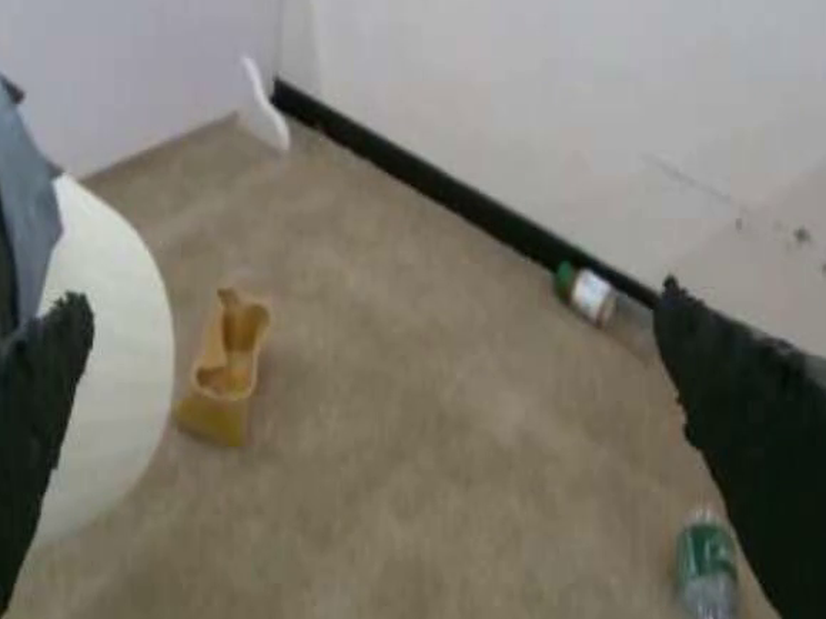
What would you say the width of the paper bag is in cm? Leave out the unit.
7.5

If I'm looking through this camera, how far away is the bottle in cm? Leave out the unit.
73.2

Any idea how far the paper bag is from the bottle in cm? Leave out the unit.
58.0

